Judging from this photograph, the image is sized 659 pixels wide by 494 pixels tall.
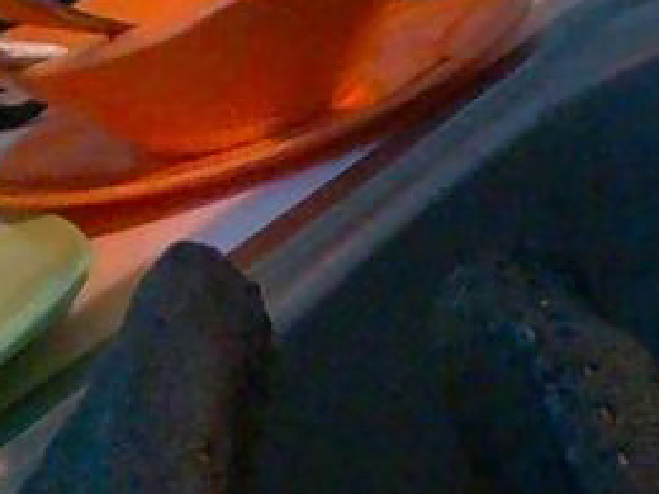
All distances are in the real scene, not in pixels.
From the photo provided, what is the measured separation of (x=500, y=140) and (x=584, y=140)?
34mm

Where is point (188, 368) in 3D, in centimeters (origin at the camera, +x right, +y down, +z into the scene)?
(-1.1, 0.9, 7.9)

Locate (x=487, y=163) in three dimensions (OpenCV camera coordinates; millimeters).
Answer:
(49, -26, 315)

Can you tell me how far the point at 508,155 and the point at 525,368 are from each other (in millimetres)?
249

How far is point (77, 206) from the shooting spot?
13.80 inches

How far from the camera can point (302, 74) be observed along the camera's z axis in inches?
13.29

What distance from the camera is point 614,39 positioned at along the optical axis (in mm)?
370

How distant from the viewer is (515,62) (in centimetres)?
36.5

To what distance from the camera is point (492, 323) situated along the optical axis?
8.5 centimetres

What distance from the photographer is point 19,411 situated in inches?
8.81

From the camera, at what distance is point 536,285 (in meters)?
0.089

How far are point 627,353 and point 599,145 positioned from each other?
0.895 feet

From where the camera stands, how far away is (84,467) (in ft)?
0.226

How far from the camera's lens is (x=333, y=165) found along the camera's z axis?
0.325 m

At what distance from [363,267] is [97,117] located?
121 millimetres

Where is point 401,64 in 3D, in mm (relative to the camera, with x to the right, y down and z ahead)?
(27, -68, 375)

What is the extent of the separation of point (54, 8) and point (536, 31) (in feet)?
0.588
